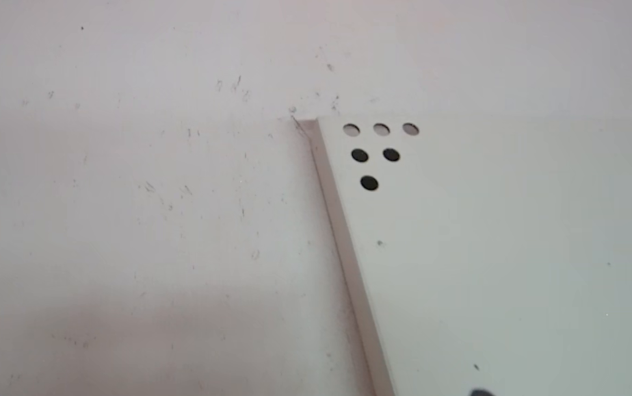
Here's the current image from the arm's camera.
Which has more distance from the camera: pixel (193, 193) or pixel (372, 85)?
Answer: Pixel (372, 85) is further.
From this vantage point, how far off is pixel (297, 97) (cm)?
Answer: About 26.2 cm from the camera.
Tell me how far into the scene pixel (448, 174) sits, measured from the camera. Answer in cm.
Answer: Its depth is about 24.3 cm.
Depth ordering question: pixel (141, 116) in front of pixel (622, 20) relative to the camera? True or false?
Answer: True
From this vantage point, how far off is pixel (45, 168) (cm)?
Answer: 20.1 cm, roughly.
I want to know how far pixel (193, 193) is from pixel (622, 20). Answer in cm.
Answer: Approximately 32.8 cm.
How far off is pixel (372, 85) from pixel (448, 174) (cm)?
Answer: approx 6.9 cm
